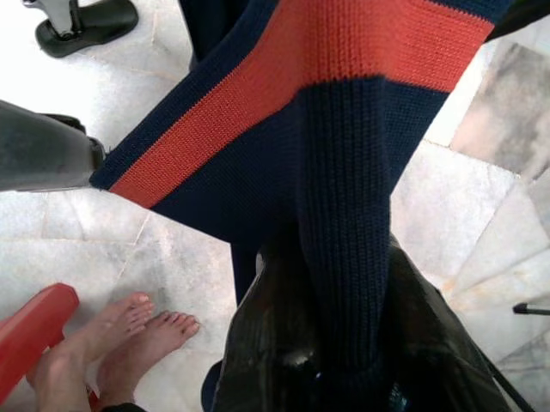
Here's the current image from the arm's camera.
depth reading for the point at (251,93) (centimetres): 8.6
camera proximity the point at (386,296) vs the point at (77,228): point at (386,296)
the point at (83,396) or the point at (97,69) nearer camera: point at (83,396)
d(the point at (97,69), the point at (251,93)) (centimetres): 75.3
